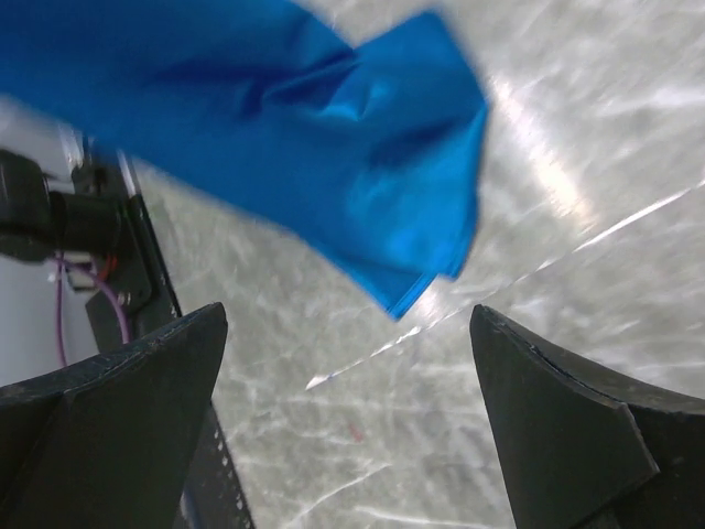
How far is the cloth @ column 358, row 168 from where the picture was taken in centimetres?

31.8

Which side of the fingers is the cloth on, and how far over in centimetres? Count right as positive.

+0.2

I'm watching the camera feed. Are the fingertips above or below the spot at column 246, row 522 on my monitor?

above

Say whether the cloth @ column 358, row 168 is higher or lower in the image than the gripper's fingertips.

higher

